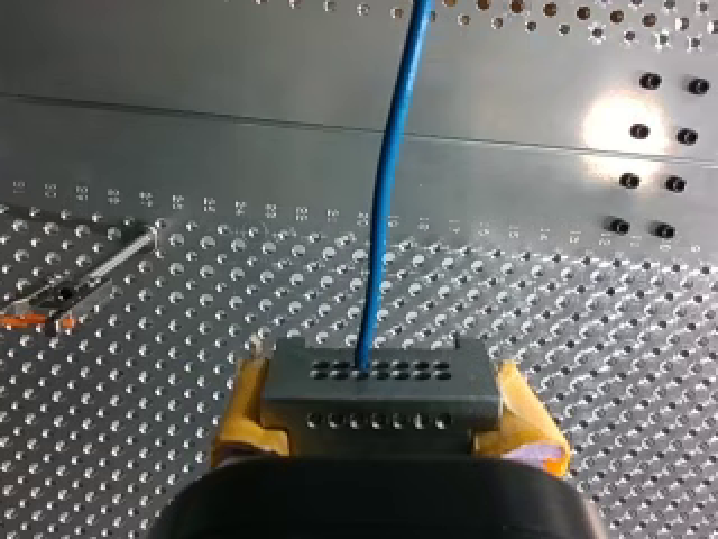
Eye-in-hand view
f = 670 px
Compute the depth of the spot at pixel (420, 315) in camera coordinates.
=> roughly 45.9 cm
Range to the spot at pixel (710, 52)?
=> roughly 41.0 cm
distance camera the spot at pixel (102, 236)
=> roughly 44.6 cm
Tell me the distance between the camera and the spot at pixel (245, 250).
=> roughly 44.8 cm
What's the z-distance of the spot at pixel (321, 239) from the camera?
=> roughly 44.5 cm
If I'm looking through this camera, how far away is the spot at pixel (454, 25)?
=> roughly 40.8 cm
